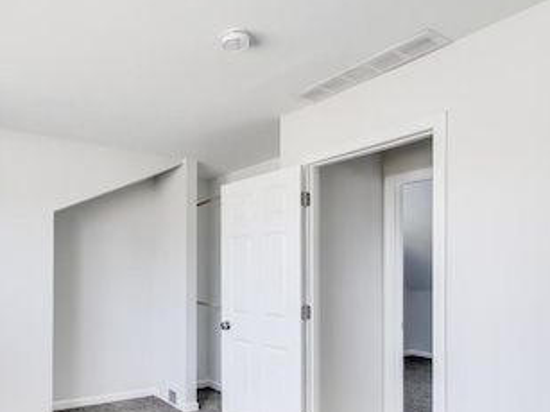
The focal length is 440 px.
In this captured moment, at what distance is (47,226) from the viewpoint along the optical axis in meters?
3.19

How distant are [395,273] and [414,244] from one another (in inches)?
105

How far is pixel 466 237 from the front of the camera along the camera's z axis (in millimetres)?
2292

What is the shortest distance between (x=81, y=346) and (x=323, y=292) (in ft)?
7.55

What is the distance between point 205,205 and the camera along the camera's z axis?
4897 millimetres

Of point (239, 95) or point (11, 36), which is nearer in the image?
point (11, 36)

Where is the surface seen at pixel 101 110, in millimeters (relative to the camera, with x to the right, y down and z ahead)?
(-1178, -645, 2891)

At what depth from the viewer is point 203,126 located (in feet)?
11.1

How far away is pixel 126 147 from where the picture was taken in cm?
376

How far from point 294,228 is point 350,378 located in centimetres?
124

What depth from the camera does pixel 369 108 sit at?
2.78m

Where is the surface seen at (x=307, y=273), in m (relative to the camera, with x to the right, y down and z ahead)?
(0.18, 0.45, 2.97)

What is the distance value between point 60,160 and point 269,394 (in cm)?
242

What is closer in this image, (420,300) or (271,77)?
(271,77)

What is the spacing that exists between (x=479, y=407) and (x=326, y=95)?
6.09 feet

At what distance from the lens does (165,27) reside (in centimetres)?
207

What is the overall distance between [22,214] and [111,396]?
2.04 m

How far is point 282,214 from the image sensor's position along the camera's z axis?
10.1ft

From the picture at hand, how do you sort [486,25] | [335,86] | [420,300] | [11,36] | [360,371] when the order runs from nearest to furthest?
[11,36], [486,25], [335,86], [360,371], [420,300]

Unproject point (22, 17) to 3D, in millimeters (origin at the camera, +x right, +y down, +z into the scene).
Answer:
(-1097, -822, 1832)

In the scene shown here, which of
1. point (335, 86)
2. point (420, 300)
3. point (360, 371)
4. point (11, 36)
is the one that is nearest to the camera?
point (11, 36)

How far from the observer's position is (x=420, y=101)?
2561 millimetres

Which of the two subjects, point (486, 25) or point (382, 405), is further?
point (382, 405)
